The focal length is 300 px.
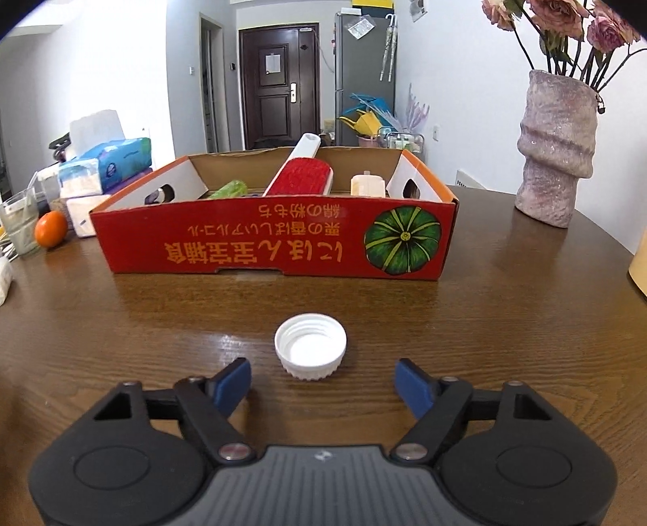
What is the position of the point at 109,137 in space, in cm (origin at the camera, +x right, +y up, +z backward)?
(-33.0, 23.6, -32.6)

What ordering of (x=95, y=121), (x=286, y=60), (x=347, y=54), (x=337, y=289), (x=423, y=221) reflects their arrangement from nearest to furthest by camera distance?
(x=423, y=221) → (x=337, y=289) → (x=95, y=121) → (x=347, y=54) → (x=286, y=60)

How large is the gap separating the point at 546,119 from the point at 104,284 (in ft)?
1.934

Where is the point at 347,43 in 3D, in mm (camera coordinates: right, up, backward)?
(201, 2257, -2034)

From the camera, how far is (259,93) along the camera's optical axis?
12.048 ft

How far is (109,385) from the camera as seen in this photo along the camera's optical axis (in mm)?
151

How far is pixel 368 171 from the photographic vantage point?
397 mm

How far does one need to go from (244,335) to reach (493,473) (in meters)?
0.172

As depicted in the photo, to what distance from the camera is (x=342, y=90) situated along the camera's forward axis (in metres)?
2.333

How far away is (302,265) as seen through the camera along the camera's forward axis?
23.9cm

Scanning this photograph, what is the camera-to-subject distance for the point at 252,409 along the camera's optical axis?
0.148 m

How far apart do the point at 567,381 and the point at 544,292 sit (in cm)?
10.8

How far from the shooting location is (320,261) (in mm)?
236

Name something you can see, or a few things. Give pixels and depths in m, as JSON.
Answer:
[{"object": "red-and-white brush", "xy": [301, 172], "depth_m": 0.275}, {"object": "red cardboard box", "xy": [275, 247], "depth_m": 0.229}, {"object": "white screw cap", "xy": [310, 347], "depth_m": 0.166}]

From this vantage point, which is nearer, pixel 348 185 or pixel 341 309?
pixel 341 309

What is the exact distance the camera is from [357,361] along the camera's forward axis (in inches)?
6.92

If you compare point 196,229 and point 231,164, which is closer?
point 196,229

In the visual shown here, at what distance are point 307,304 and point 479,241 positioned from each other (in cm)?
21.5
